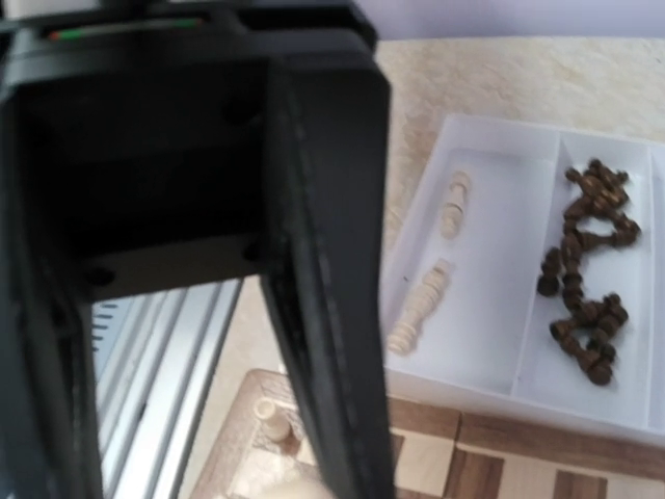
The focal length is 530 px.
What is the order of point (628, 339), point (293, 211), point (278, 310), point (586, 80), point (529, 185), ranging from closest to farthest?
point (293, 211), point (278, 310), point (628, 339), point (529, 185), point (586, 80)

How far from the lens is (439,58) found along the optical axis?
620 mm

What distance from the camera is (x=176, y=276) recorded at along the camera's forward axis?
0.131m

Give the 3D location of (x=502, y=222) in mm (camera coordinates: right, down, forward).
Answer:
(145, -22, 426)

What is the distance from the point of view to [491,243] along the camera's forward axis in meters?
0.414

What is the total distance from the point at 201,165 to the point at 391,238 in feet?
1.112

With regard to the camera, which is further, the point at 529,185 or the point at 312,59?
the point at 529,185

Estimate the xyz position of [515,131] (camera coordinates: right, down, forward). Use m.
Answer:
(0.171, -0.107, 0.459)

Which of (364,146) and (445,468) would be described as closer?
(364,146)

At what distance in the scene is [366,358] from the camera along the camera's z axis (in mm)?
77

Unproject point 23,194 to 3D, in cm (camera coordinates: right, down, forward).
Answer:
(-4.9, -0.9, 7.8)

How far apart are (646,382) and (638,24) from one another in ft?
1.709

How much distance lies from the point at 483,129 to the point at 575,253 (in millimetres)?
153

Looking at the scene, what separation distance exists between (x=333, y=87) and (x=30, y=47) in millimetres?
56

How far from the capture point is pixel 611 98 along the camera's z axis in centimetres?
51.5

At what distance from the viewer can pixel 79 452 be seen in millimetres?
82

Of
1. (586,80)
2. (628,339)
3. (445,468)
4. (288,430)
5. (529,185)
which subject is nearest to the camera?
(445,468)

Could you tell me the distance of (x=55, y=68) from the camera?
8.1 cm

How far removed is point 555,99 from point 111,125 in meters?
0.541

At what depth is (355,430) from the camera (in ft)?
0.241

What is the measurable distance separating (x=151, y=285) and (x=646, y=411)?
315 mm

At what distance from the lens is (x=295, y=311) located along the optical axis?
0.376ft

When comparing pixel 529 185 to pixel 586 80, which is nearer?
pixel 529 185
